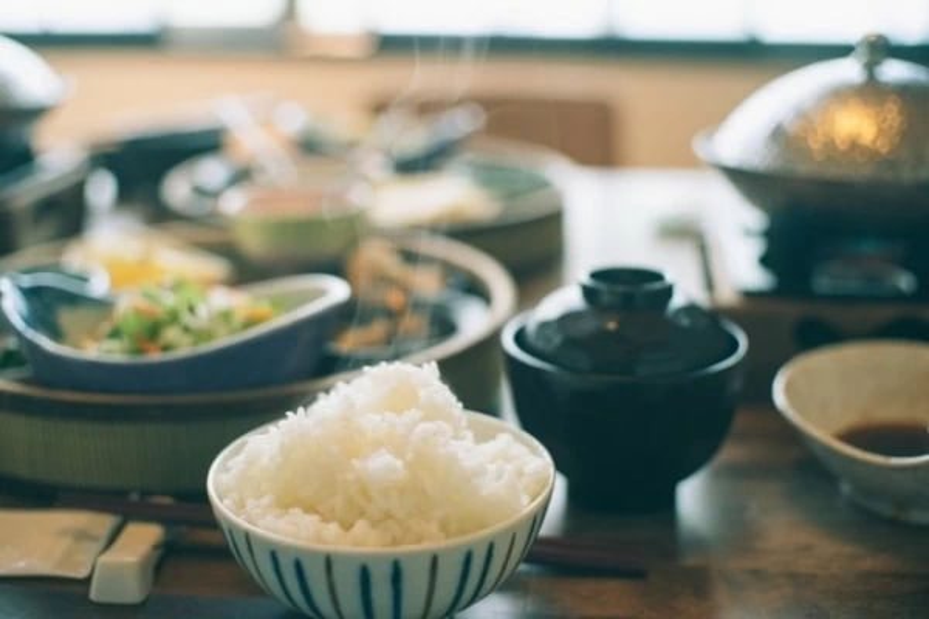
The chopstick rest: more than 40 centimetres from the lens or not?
Yep.
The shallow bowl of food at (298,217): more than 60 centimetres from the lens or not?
Yep.
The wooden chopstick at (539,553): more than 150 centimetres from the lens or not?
Nope.
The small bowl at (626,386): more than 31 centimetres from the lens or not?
Yep.
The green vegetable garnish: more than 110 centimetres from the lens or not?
Nope.
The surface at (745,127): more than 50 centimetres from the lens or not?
Yep.
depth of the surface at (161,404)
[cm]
From the lens, the surface at (161,404) is about 75.8 centimetres away.
